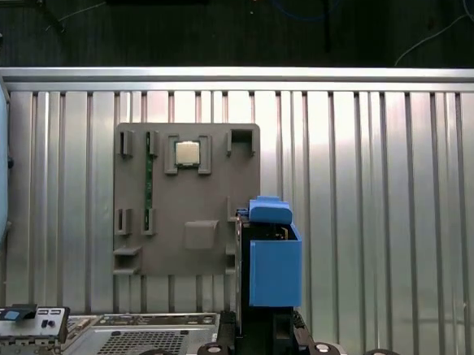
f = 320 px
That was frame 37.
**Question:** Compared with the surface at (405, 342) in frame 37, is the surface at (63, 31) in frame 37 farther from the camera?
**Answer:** yep

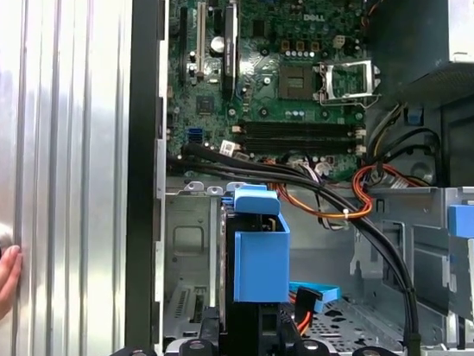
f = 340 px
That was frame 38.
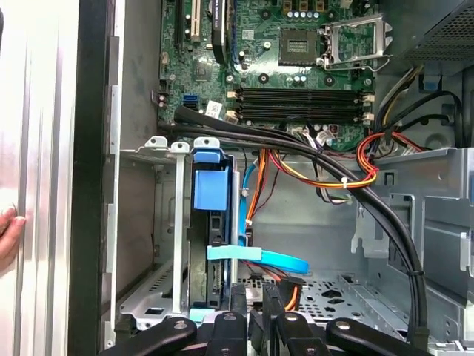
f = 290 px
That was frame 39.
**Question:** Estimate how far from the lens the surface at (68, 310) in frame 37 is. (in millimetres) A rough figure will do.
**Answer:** 338 millimeters

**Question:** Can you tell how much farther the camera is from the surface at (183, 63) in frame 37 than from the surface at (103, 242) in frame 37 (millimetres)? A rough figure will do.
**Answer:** 856 millimeters

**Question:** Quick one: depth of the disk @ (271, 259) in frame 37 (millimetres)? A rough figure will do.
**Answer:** 122 millimeters

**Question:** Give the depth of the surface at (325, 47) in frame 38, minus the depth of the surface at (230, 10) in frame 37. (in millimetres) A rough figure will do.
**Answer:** -899 millimeters

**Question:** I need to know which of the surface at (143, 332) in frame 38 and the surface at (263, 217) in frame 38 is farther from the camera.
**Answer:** the surface at (143, 332) in frame 38

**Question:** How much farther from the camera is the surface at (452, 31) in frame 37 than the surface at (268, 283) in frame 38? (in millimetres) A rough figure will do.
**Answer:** 1230 millimeters

